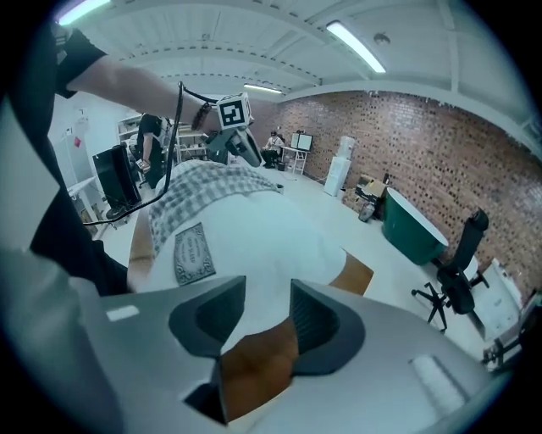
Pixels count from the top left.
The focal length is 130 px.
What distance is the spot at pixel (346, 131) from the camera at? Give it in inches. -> 96.9in
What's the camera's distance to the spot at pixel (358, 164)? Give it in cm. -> 244.2cm
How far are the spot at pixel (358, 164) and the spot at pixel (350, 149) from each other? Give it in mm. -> 397mm
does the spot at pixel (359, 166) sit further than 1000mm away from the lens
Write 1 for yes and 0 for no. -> 1
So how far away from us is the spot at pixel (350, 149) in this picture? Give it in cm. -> 233.5cm
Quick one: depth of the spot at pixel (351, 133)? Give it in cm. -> 237.2cm
